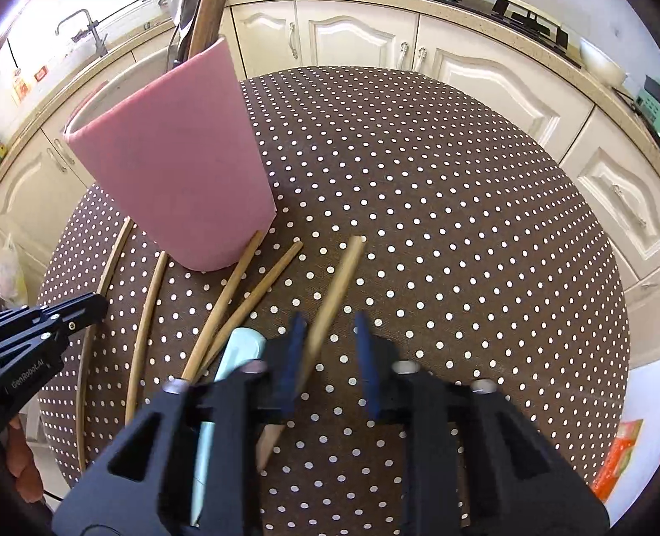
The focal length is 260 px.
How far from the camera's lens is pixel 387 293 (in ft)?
0.510

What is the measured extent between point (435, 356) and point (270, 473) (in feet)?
0.387

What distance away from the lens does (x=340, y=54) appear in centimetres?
56.4

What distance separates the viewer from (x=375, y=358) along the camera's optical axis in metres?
0.089

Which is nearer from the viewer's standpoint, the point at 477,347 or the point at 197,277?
the point at 477,347

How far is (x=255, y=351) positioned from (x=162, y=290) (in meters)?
0.089

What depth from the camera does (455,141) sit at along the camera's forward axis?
20.4 centimetres

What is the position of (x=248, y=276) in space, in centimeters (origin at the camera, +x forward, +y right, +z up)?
(15.9, -5.2, -0.6)

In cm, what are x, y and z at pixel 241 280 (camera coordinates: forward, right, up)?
(15.7, -5.6, -0.8)

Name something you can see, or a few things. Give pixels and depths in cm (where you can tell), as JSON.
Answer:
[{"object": "pale mint utensil handle", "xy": [239, 347], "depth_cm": 13.1}, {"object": "thicker chopstick", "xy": [344, 268], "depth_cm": 15.7}, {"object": "pink cup", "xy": [175, 162]}, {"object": "orange packet", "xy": [619, 457]}, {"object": "sink tap", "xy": [92, 28]}]

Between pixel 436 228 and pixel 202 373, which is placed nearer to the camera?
pixel 202 373

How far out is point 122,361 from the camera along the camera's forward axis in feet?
0.452

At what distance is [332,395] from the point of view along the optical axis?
0.130 m

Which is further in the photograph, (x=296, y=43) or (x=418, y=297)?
(x=296, y=43)

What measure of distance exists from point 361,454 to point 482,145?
0.274m

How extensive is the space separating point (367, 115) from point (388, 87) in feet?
0.236

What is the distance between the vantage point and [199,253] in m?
0.142

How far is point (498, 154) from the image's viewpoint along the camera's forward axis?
19.9cm
